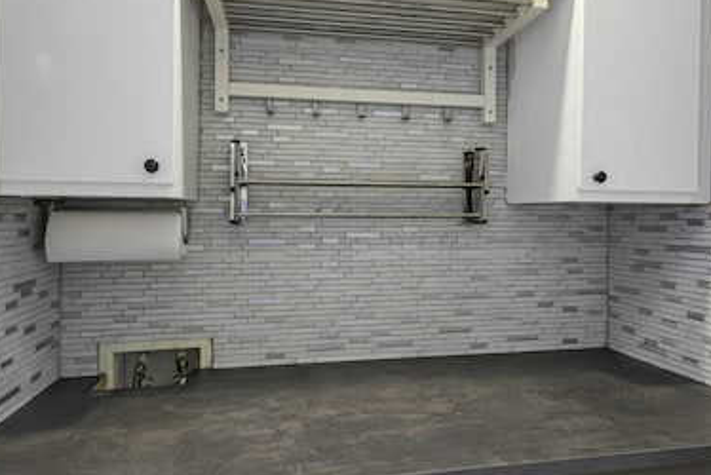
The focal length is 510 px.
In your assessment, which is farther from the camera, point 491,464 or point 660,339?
point 660,339

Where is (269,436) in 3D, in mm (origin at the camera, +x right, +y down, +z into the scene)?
(-181, 421, 1095)

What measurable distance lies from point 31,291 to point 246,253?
0.56m

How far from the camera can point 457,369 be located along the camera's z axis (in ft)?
5.17

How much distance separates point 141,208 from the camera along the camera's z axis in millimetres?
1461

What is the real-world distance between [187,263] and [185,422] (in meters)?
0.53

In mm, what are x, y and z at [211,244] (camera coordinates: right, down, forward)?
(-437, 18, 1574)

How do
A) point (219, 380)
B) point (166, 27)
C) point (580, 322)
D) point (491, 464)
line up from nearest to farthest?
point (491, 464)
point (166, 27)
point (219, 380)
point (580, 322)

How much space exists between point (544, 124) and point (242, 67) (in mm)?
930

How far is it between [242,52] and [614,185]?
3.77 feet

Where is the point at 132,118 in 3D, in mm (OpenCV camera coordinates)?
(-489, -263, 1127)

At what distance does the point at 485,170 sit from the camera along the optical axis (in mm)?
1635

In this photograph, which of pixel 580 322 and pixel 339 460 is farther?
pixel 580 322

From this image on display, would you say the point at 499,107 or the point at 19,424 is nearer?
the point at 19,424

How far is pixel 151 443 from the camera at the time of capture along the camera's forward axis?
1.07m

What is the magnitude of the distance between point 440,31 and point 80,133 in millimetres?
1062

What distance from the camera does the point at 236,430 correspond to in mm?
1130

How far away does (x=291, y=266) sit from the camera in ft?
5.31

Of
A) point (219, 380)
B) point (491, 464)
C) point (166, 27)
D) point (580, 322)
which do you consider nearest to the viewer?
point (491, 464)

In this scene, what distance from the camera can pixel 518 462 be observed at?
37.2 inches

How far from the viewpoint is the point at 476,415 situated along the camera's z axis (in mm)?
1196

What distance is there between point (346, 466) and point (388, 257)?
0.83 m

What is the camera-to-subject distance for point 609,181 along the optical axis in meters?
1.33
